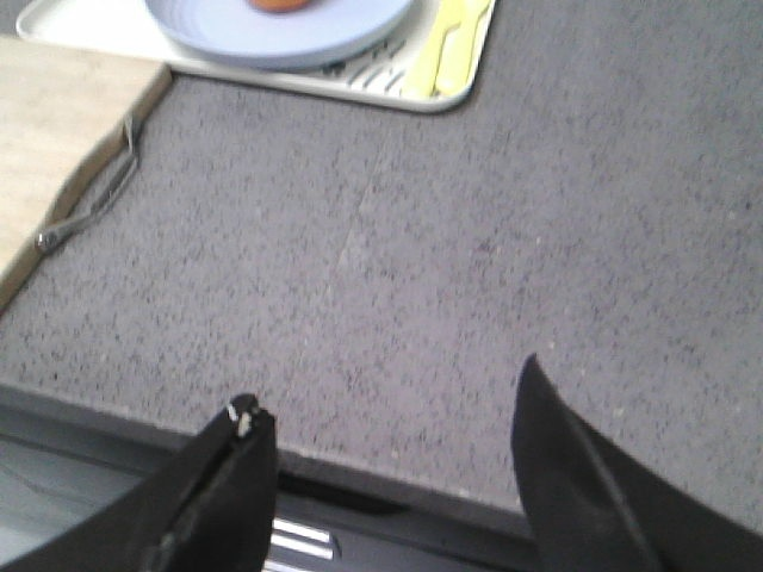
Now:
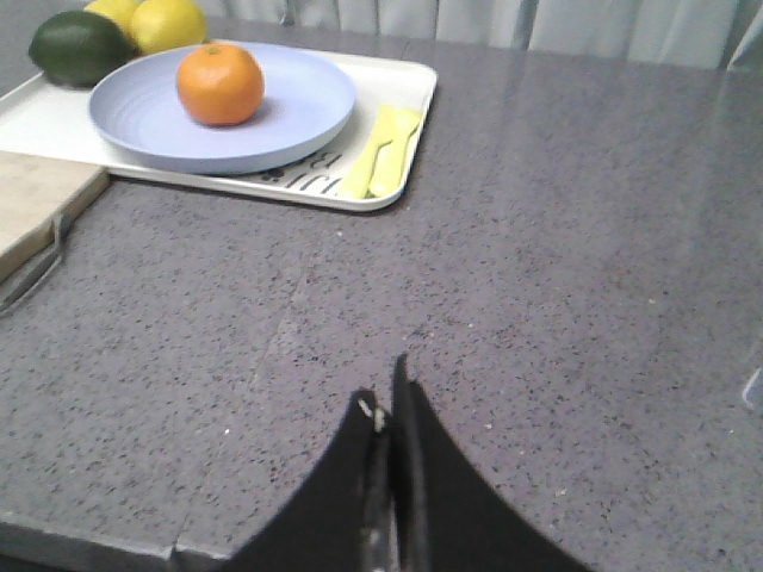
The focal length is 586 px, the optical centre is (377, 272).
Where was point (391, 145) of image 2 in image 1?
[459, 30]
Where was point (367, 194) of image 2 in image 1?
[433, 92]
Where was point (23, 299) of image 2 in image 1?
[107, 206]
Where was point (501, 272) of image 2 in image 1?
[572, 181]
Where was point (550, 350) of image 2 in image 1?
[618, 268]
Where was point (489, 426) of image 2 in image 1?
[552, 345]
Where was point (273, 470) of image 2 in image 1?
[349, 378]
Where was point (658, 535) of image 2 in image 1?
[709, 454]
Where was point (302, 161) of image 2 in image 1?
[364, 52]
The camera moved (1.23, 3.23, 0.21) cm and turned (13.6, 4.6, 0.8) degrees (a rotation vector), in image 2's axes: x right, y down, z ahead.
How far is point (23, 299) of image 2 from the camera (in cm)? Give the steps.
In image 1: (107, 206)
Lens distortion: small
Without the rotation = (107, 206) rotated by (-13.6, -4.6, -0.8) degrees = (47, 350)
Disparity in y = 350 − 299 = 51 px
Pixels from centre = 350 − 272 = 78 px
Depth = (focal length × move down − pixels from centre × move ahead) / disparity = (586 × 3.23 − 78 × 0.21) / 51 = (1892.78 − 16.38) / 51 = 1876.4 / 51 = 36.8 cm
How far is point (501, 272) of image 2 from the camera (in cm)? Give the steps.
In image 1: (572, 181)
Lens distortion: small
Without the rotation = (572, 181) rotated by (-13.6, -4.6, -0.8) degrees = (519, 319)
Disparity in y = 319 − 272 = 47 px
Pixels from centre = 319 − 272 = 47 px
Depth = (focal length × move down − pixels from centre × move ahead) / disparity = (586 × 3.23 − 47 × 0.21) / 47 = (1892.78 − 9.87) / 47 = 1882.91 / 47 = 40.1 cm
